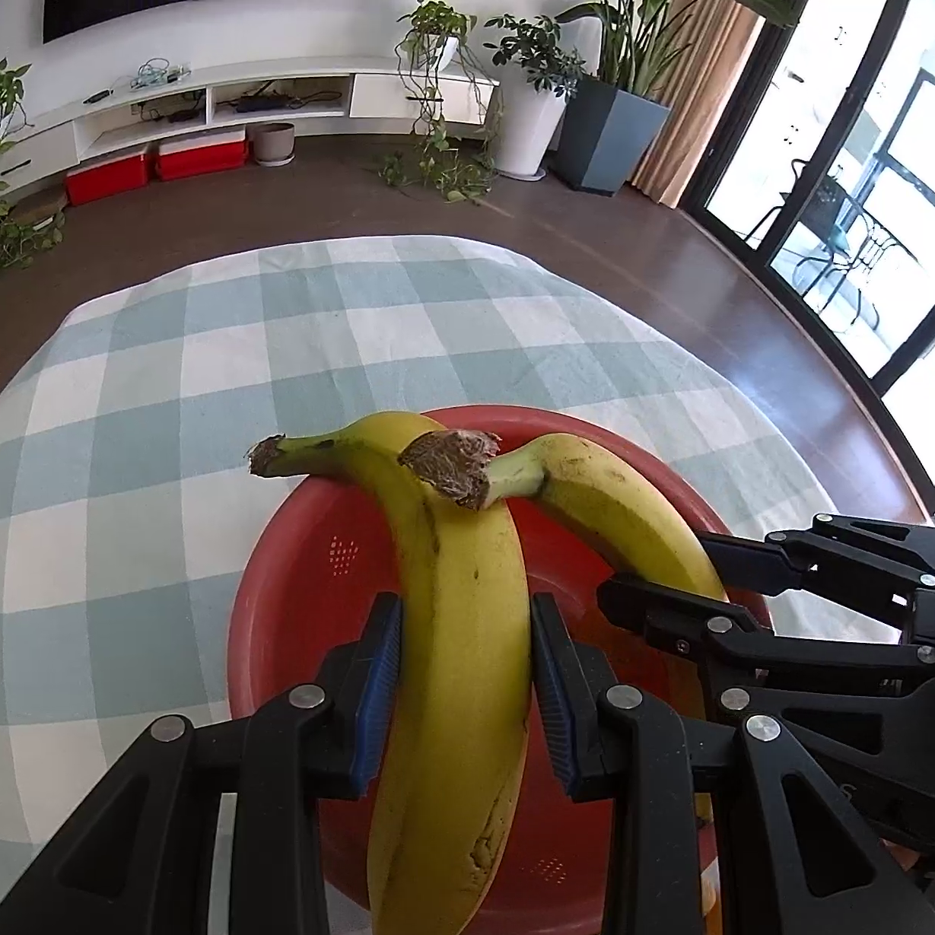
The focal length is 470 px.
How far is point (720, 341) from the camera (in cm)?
135.3
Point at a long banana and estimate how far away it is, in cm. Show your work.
Position in the image: (577, 482)
Endpoints: (564, 525), (597, 444)
Apparent size = sqrt((597 - 564)^2 + (525 - 444)^2) = 87 px
Real size: about 2.7 cm
Depth = focal length * real size / apparent size = 470 * 2.7 / 87 = 14.6 cm
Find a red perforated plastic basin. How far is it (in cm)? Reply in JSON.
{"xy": [324, 554], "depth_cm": 15.4}
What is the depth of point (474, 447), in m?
0.116
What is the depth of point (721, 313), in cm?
147.8
